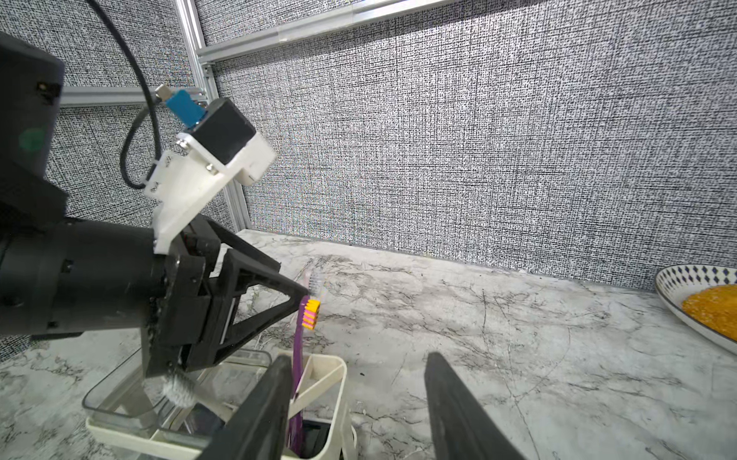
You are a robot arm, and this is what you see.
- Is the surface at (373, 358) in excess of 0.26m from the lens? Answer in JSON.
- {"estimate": true}
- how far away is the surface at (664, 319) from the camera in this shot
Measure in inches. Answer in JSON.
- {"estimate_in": 15.5}
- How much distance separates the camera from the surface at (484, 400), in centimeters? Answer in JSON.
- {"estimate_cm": 31.4}
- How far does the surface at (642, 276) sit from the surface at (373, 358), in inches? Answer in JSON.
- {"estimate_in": 18.3}
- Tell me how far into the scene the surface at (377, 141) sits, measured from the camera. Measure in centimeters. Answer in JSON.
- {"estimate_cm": 58.1}
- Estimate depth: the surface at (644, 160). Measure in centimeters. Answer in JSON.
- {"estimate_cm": 38.9}
